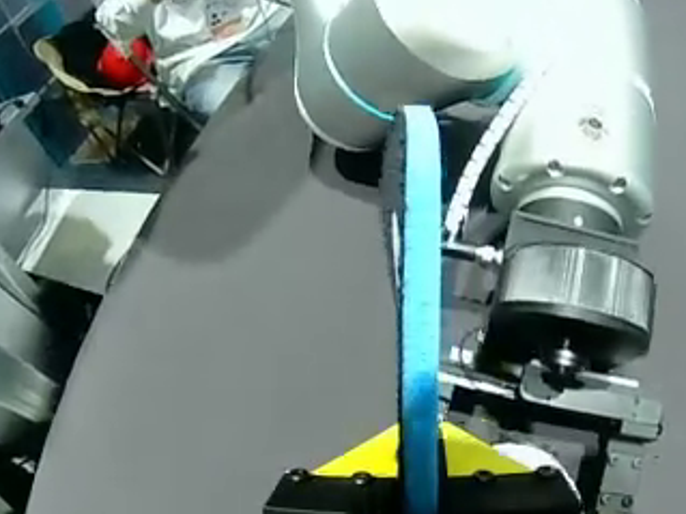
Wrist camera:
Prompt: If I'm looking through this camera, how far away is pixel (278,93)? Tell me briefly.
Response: In camera coordinates, pixel (278,93) has a depth of 0.484 metres.

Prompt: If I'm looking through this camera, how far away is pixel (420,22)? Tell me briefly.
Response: In camera coordinates, pixel (420,22) has a depth of 0.213 metres.

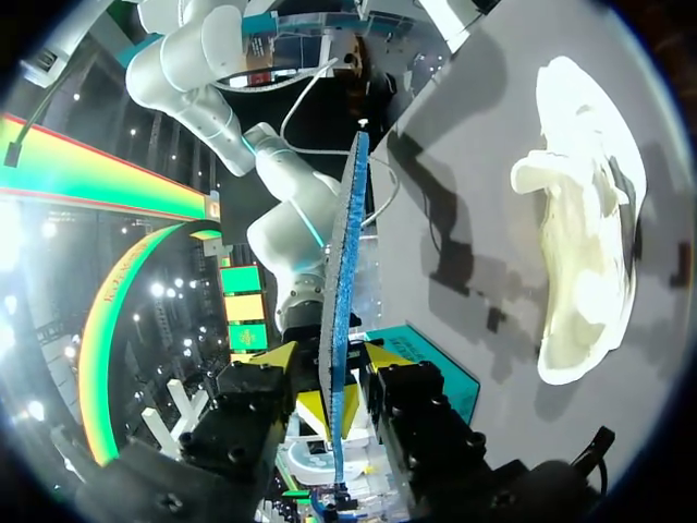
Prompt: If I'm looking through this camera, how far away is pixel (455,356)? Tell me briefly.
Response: In camera coordinates, pixel (455,356) has a depth of 0.418 metres.

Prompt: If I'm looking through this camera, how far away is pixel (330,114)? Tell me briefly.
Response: In camera coordinates, pixel (330,114) has a depth of 2.234 metres.

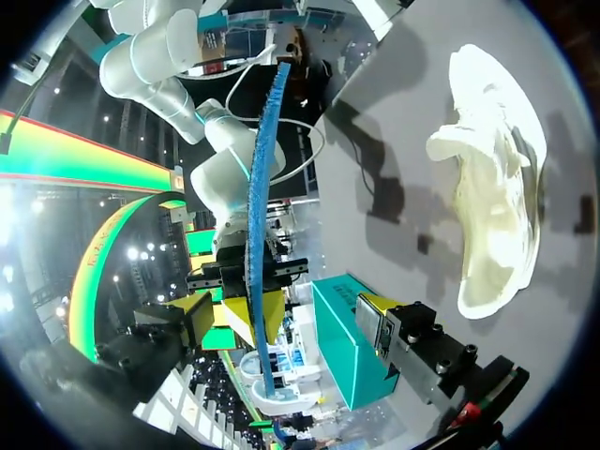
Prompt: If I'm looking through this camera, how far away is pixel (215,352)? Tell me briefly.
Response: In camera coordinates, pixel (215,352) has a depth of 5.948 metres.

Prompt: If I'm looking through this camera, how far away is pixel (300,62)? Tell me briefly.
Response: In camera coordinates, pixel (300,62) has a depth of 2.592 metres.

